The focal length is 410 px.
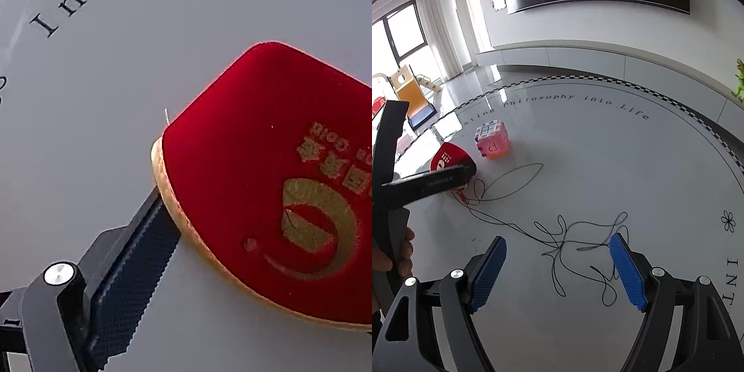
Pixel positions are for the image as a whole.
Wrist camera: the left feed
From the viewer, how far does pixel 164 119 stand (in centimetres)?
14.4

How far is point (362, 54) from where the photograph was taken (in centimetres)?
13.9

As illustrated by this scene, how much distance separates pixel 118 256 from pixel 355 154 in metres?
0.060

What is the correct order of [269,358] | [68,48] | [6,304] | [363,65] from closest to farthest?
[6,304] → [269,358] → [363,65] → [68,48]

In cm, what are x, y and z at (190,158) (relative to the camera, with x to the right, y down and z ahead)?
(0.1, -0.7, 10.2)

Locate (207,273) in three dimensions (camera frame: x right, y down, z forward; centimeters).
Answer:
(0.5, 2.7, 12.5)

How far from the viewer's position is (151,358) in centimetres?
12.0

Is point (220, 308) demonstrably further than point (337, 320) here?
Yes

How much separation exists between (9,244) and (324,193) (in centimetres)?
11.0

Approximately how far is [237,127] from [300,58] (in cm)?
2.4

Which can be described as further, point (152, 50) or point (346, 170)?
point (152, 50)

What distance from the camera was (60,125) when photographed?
15.1 centimetres

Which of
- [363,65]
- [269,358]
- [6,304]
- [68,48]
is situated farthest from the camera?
[68,48]

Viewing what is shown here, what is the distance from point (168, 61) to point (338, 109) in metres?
0.078

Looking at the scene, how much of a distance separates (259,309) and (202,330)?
0.018 metres

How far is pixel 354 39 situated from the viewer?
5.58 inches

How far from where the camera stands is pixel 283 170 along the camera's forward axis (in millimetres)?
96

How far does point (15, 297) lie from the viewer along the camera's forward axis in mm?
89

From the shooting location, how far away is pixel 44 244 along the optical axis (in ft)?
0.453

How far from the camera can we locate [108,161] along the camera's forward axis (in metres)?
0.143

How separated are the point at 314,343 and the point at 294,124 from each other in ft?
0.213

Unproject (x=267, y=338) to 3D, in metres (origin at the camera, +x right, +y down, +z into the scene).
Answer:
(0.021, 0.046, 0.116)

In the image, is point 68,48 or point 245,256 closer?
point 245,256
